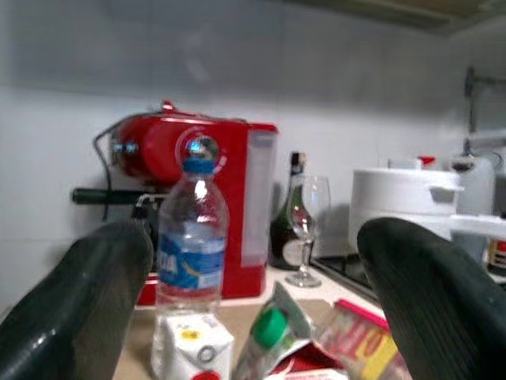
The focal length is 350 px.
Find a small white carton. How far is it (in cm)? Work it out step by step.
Position in the image: (192, 353)
Opposite edges: (163, 357), (230, 362)
Apparent size = √((230 − 163)² + (362 − 357)²) = 67 px
True size ≈ 4.3 cm
Depth = focal length × true size / apparent size = 350 × 4.3 / 67 = 22.5 cm
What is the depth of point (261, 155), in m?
0.545
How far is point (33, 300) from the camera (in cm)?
5.9
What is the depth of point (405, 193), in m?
0.612
